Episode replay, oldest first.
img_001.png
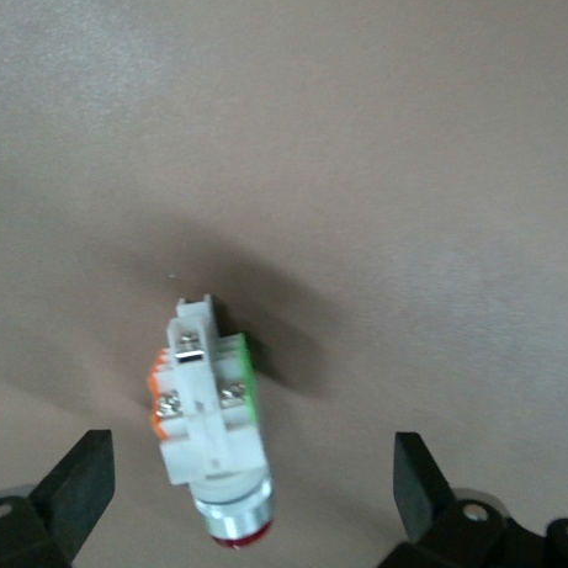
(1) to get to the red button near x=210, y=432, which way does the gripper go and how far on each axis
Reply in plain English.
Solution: 1.2 cm to the left, 1.8 cm up and 2.0 cm back in the gripper frame.
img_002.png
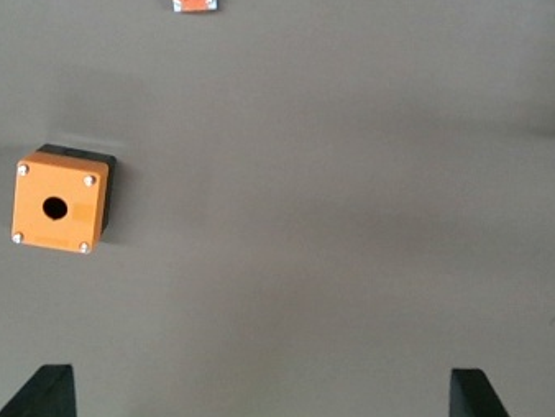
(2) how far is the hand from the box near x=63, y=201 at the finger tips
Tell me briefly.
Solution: My estimate: 44.4 cm.
